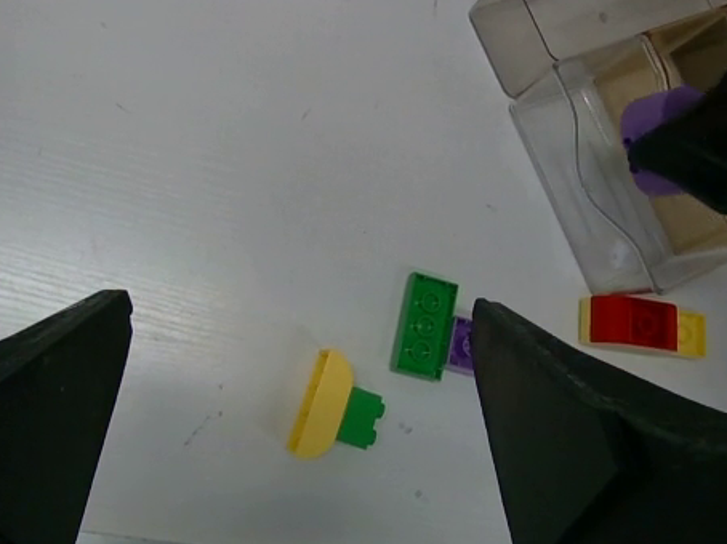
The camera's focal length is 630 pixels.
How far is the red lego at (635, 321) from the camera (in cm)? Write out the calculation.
Actual size ~ 5.9 cm
Edge pixels: (589, 316), (678, 327)
Size in pixels = sqrt((678 - 589)**2 + (327 - 316)**2) = 90 px
Depth = focal length * actual size / size in pixels = 630 * 5.9 / 90 = 41.3 cm
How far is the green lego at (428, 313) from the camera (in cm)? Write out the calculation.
Actual size ~ 6.2 cm
Edge pixels: (416, 375), (435, 279)
Size in pixels = sqrt((435 - 416)**2 + (375 - 279)**2) = 98 px
Depth = focal length * actual size / size in pixels = 630 * 6.2 / 98 = 39.9 cm
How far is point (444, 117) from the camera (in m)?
0.44
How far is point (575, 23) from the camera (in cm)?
48.5
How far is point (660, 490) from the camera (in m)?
0.07
